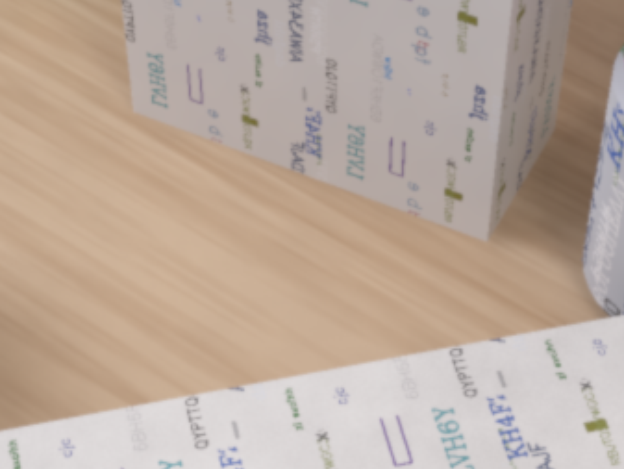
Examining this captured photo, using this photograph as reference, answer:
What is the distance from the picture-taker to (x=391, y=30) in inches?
22.22

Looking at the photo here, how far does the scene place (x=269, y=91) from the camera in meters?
0.61

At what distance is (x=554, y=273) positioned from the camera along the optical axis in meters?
0.60

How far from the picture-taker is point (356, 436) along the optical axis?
52.7cm

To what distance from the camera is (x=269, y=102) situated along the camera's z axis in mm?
616

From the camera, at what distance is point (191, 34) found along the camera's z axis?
0.61 meters

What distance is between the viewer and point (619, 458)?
52.1 centimetres

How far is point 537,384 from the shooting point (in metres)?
0.54

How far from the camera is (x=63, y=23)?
68.9 cm
